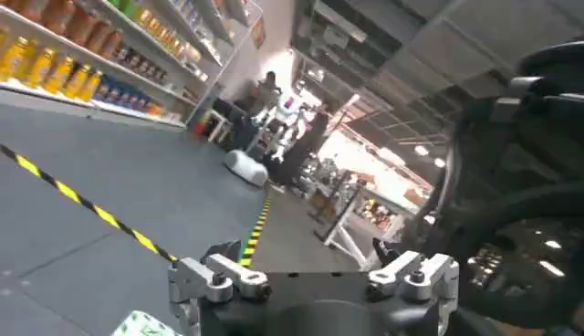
Q1. How far from the camera would you say the point at [390, 142] is, in centimeters? Return JSON.
A1. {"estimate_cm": 692.0}

Q2. What's the distance from my viewpoint to the point at [31, 68], in centimeters? Return JSON.
A2. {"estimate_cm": 178.3}

Q3. Which is further off, the point at [216, 239] or the point at [88, 288]? Return JSON.
A3. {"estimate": "point at [216, 239]"}

Q4. Range to the point at [47, 274], in centimeters? Return JSON.
A4. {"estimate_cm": 80.0}

Q5. Is the point at [114, 309] more than 190 centimetres from where the picture was taken? Return JSON.
A5. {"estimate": false}

Q6. What distance separates the point at [115, 284] from the camera, in centimeters? Return JSON.
A6. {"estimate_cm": 93.4}

Q7. Give the 3D distance separating the point at [47, 274] and the point at [216, 239]. I need it in centimeters. Return JSON.
A7. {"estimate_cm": 106.0}

Q8. Work out how far the point at [390, 142] is from the point at [115, 284]. I need it in centimeters. Return JSON.
A8. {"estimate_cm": 668.9}

